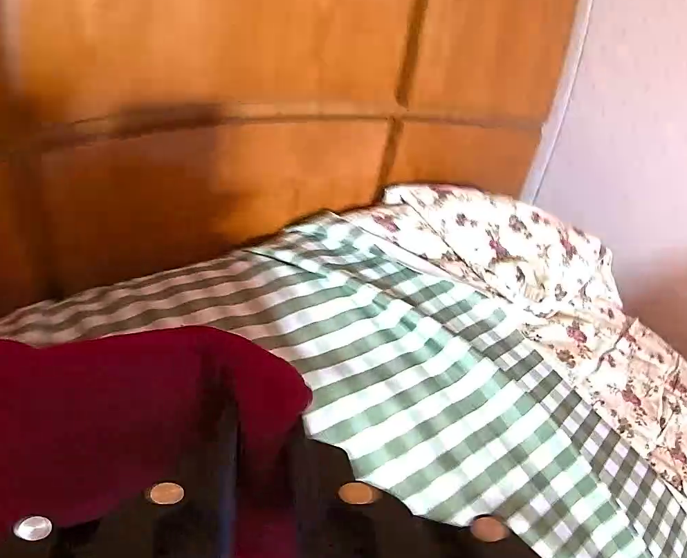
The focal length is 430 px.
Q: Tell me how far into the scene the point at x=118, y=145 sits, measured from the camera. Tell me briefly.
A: Relative to the camera, the point at x=118, y=145 sits at a depth of 13.1 inches.
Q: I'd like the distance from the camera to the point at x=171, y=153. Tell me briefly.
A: The distance from the camera to the point at x=171, y=153 is 14.6 inches.
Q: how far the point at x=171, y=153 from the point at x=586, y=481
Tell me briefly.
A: Straight-line distance, the point at x=171, y=153 to the point at x=586, y=481: 18.7 inches.
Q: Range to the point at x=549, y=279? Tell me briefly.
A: In camera coordinates, the point at x=549, y=279 has a depth of 20.3 inches.
